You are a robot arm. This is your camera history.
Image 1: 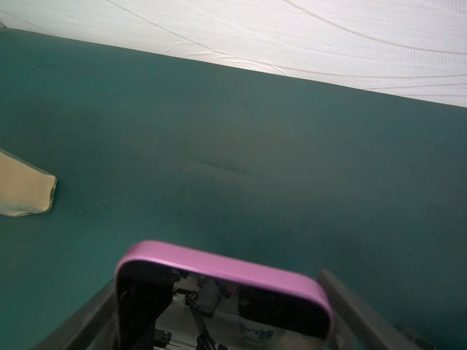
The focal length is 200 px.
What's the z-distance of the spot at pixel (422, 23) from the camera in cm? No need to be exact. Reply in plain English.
23 cm from the camera.
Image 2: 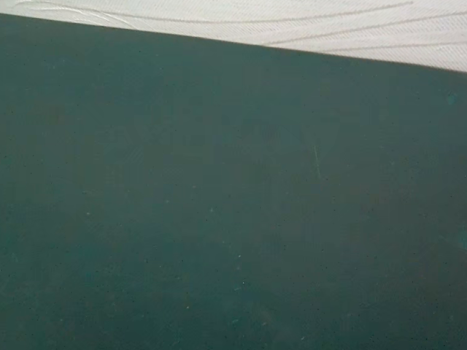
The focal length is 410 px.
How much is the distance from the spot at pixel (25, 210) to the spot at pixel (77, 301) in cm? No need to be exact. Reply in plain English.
About 8 cm.
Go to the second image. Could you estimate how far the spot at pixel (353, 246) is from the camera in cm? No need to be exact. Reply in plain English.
25 cm from the camera.
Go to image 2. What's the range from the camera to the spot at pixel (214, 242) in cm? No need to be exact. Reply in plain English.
It's about 27 cm away.
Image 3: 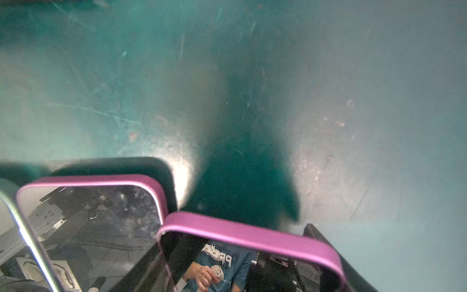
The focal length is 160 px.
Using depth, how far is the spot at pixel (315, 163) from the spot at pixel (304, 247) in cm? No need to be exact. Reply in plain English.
Just about 4 cm.
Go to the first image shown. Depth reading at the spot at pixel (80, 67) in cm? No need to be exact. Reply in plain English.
Maybe 30 cm.
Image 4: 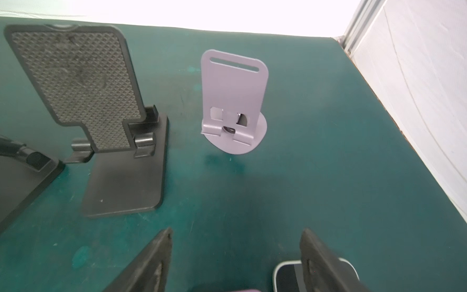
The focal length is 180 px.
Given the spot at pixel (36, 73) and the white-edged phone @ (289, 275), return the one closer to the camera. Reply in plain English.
It's the spot at pixel (36, 73).
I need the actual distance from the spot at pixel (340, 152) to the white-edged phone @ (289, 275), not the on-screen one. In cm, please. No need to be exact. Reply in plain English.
15 cm
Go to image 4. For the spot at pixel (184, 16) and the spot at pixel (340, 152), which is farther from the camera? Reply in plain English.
Farther: the spot at pixel (184, 16)
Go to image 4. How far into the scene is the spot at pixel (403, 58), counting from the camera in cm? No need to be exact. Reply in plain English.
31 cm or so.
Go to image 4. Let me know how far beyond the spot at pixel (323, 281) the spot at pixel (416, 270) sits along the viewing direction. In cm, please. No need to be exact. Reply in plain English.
Close to 9 cm.
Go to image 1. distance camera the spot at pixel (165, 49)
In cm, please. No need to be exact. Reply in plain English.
Depth: 32 cm.
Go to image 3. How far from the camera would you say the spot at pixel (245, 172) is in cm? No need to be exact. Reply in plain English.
Roughly 9 cm from the viewpoint.
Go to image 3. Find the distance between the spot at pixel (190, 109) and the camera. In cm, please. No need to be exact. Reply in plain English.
Roughly 8 cm.
